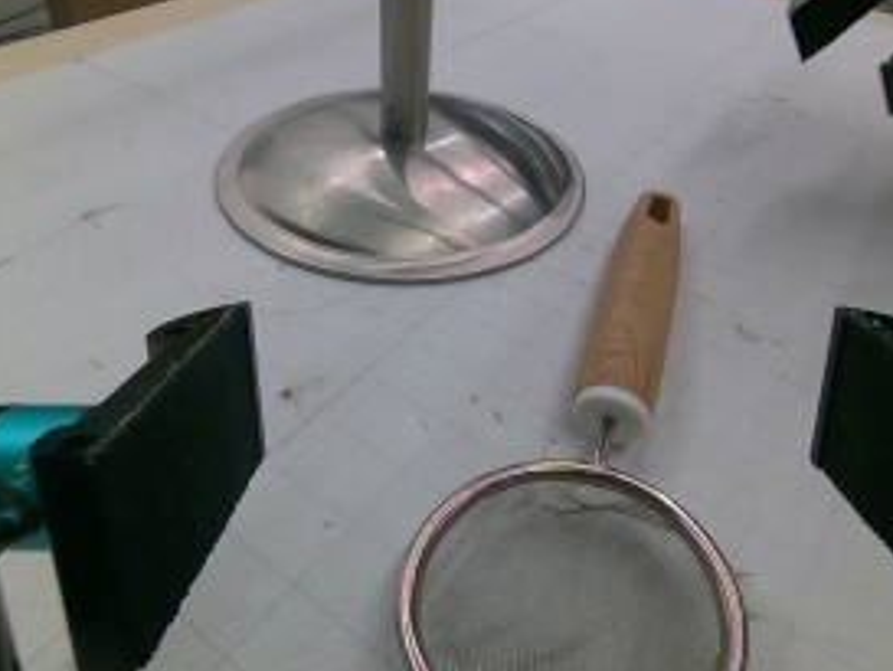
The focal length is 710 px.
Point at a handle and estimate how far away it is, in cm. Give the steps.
Location: (629, 332)
Edge pixels: (596, 306), (668, 324)
Span in pixels = sqrt((668 - 596)**2 + (324 - 306)**2) = 74 px
Actual span ~ 2.2 cm
Distance = focal length * actual span / span in pixels = 710 * 2.2 / 74 = 21.1 cm
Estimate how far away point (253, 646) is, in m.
0.14
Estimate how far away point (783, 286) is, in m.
0.25
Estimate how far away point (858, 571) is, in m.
0.17
